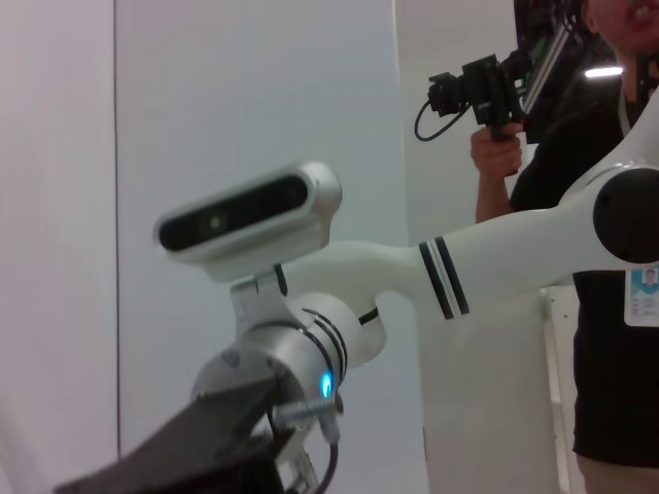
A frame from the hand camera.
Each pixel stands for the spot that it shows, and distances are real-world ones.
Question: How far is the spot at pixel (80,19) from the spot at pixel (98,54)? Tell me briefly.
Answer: Best guess: 0.052 meters.

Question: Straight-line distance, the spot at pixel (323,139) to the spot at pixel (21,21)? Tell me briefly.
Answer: Estimated: 0.382 meters.

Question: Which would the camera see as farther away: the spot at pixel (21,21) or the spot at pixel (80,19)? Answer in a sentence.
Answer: The spot at pixel (80,19) sits farther back.

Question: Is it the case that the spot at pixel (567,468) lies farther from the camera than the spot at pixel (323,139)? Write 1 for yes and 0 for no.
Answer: 1

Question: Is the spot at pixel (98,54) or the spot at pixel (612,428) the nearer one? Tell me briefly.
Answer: Closer: the spot at pixel (98,54)

